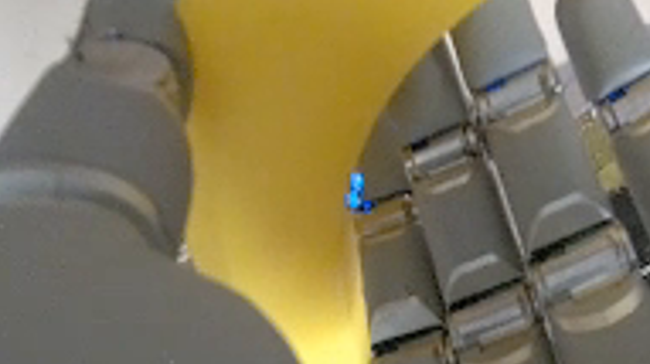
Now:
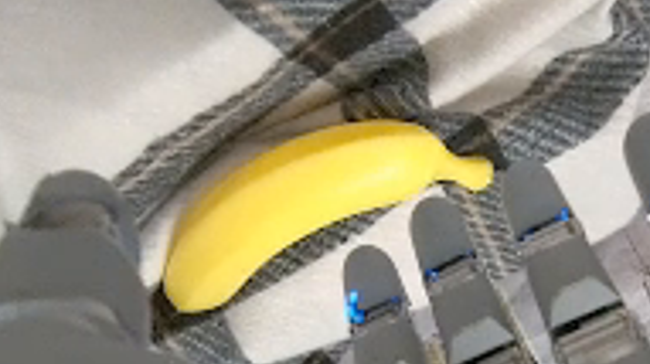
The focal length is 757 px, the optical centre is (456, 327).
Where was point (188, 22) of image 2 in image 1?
out of view
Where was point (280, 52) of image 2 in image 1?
out of view
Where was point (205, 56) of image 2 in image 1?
out of view
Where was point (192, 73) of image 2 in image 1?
out of view
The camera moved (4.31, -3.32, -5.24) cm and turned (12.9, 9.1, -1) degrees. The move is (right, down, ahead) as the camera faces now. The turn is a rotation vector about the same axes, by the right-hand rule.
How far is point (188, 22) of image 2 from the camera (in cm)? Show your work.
Same point in image 1: out of view, so can't triangulate
Estimated depth: about 24.0 cm
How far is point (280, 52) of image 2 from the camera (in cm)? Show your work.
Same point in image 1: out of view, so can't triangulate
Estimated depth: about 28.0 cm
